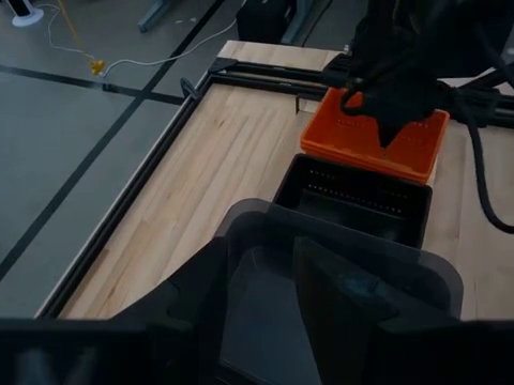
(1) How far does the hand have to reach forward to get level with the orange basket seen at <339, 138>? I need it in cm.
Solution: 39.4 centimetres.
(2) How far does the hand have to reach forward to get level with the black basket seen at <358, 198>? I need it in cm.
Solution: 30.7 centimetres.
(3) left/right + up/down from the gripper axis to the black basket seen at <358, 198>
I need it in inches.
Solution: Right: 5.6 inches; down: 3.7 inches.
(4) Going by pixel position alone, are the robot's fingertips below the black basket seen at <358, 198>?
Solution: Yes.
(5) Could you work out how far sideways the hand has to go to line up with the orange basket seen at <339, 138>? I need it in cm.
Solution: Right: 13.9 centimetres.
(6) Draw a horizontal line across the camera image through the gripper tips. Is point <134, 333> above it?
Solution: No.
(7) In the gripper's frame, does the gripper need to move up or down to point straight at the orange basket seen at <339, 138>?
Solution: Down.
